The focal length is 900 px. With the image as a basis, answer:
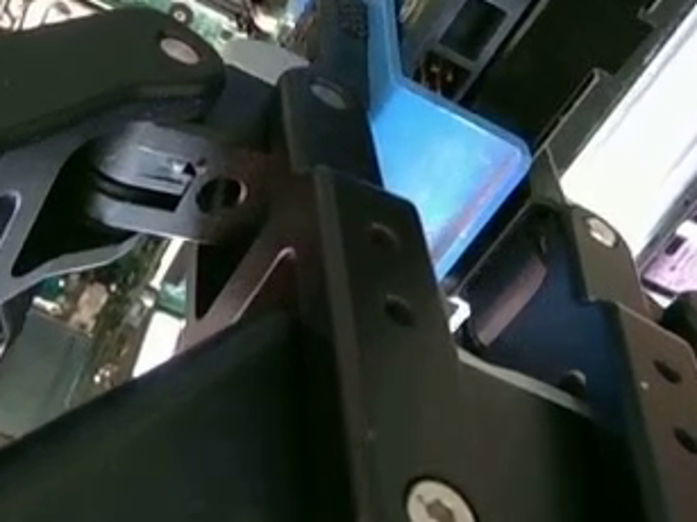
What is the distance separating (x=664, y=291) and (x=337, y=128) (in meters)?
0.425

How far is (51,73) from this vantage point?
0.090 m

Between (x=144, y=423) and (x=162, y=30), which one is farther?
(x=162, y=30)

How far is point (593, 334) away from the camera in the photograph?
10.4 centimetres

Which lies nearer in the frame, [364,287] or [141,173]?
[364,287]

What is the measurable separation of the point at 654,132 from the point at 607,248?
357mm

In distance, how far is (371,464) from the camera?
0.067 m

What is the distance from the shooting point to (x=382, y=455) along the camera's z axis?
0.068m

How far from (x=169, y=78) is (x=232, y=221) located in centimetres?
2.1

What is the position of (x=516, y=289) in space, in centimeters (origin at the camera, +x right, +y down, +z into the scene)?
(2.4, 0.4, 12.8)

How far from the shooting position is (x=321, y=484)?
0.069 m

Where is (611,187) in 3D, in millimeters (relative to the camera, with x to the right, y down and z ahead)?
(138, -39, 471)

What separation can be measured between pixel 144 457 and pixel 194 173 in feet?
0.159

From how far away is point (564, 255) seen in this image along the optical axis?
4.66 inches

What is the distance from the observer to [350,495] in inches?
2.56

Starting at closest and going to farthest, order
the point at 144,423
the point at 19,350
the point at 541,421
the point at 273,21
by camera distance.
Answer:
the point at 144,423 → the point at 541,421 → the point at 273,21 → the point at 19,350

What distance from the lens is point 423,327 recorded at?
0.268 feet

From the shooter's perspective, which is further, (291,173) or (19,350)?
(19,350)

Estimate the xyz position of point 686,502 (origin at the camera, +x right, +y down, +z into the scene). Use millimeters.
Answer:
(29, 20, 80)

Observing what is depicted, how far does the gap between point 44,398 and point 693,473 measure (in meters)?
0.388

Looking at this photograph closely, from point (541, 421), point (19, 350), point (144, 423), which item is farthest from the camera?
point (19, 350)

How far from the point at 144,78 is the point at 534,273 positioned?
0.059m

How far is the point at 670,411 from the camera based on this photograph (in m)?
0.090
